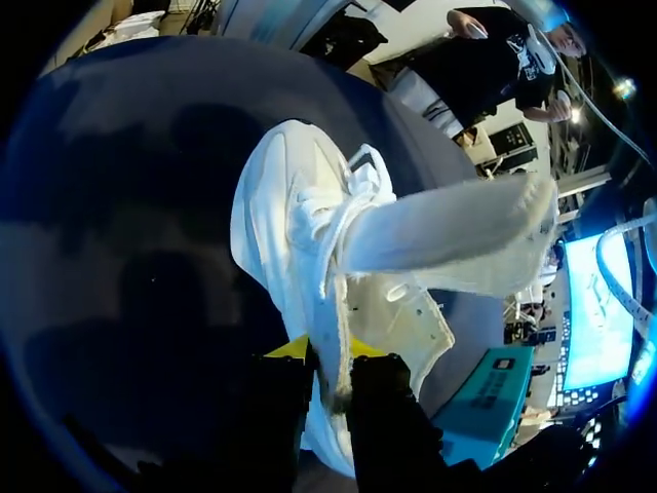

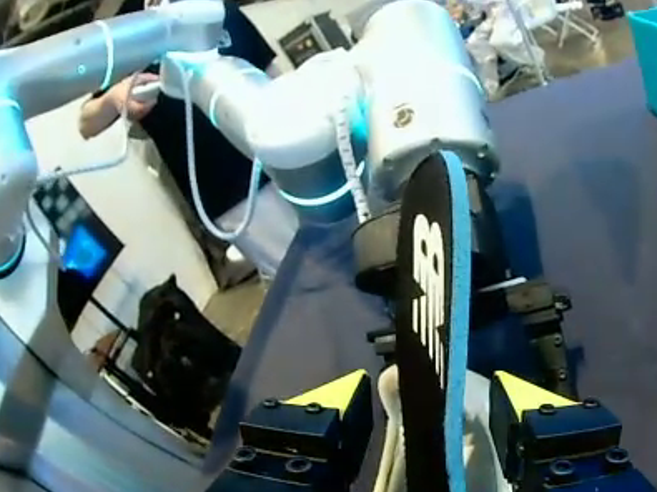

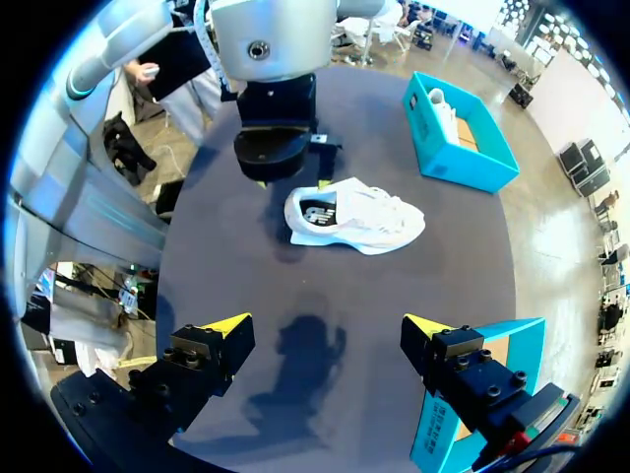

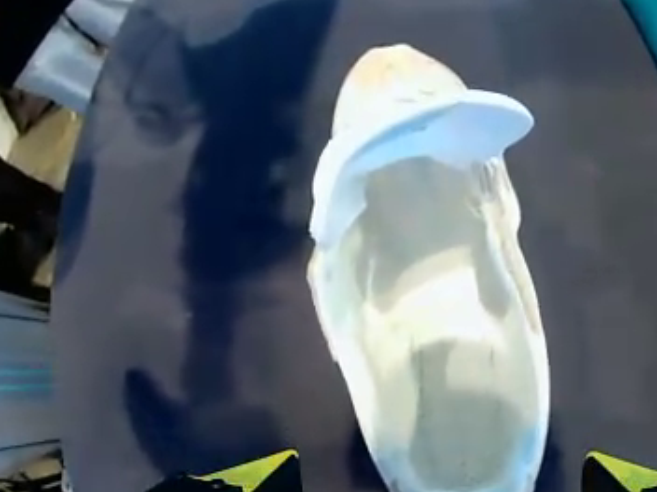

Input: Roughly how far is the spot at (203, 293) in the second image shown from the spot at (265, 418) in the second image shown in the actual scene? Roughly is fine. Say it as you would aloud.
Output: One hundred twenty-seven inches
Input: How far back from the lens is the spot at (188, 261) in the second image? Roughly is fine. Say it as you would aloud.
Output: One hundred nineteen inches
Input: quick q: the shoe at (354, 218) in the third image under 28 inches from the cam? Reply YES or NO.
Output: YES
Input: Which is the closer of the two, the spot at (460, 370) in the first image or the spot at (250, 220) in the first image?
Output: The spot at (250, 220) in the first image
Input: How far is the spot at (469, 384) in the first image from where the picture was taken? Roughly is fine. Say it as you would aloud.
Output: Twelve inches
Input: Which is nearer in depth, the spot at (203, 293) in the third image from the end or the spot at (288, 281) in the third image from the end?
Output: The spot at (288, 281) in the third image from the end
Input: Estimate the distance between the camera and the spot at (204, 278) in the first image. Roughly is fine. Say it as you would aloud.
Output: Six inches
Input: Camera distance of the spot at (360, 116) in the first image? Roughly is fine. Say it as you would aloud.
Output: Eleven inches
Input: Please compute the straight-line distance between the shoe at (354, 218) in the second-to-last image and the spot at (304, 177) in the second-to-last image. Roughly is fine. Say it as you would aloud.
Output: Eight inches
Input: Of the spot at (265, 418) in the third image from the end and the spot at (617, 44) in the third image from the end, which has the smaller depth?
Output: The spot at (265, 418) in the third image from the end
